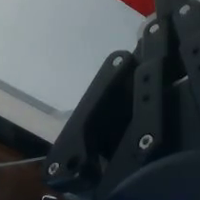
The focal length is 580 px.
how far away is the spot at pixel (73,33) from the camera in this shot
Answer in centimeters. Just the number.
44.5
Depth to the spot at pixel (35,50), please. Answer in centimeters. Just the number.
48.5
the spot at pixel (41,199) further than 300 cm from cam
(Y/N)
N
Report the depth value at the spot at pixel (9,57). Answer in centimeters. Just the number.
51.0
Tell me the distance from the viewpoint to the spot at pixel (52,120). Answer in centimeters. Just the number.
63.4
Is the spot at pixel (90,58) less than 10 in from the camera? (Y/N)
N
